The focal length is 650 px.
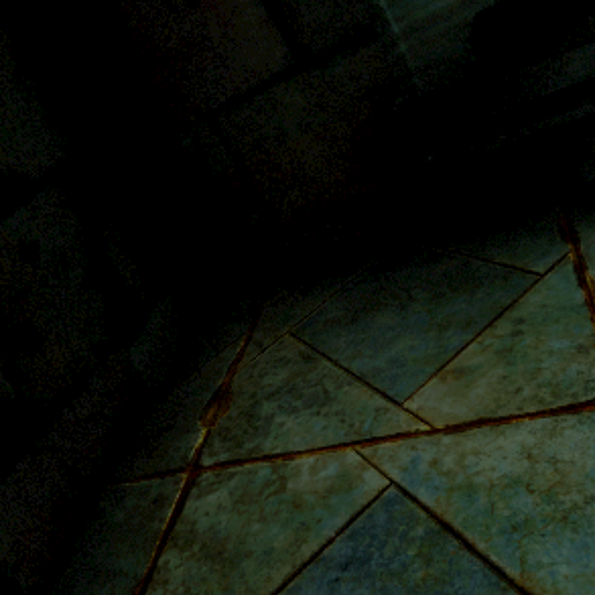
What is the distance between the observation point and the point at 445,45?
4.99 feet

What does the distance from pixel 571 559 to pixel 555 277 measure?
2.18 feet

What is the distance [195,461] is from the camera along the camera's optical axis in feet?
4.98

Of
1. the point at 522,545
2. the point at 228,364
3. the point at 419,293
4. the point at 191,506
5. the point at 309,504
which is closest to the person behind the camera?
the point at 522,545

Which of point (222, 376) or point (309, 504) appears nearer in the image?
point (309, 504)

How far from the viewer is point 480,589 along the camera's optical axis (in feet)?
3.29

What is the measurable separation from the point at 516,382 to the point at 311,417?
43 centimetres

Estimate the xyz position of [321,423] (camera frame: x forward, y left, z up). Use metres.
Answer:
(1.43, -0.04, -0.25)

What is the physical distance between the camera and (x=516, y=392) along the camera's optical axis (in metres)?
1.26

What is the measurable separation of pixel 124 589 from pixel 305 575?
383 millimetres

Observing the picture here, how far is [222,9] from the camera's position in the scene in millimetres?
1571

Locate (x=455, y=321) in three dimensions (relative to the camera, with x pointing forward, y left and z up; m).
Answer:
(1.51, -0.34, -0.04)

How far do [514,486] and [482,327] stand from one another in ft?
1.36

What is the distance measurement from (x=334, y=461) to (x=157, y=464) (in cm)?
48

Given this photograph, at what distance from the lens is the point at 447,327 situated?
4.93ft

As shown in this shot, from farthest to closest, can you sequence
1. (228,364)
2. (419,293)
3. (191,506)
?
(228,364)
(419,293)
(191,506)

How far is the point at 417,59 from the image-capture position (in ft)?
5.10

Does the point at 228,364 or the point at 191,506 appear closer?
the point at 191,506

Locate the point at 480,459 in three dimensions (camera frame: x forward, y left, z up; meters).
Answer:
(1.18, -0.30, -0.26)

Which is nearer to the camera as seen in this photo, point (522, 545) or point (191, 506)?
point (522, 545)

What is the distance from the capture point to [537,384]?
1.26 m

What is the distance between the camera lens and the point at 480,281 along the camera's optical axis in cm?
159

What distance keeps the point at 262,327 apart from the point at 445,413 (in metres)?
0.70
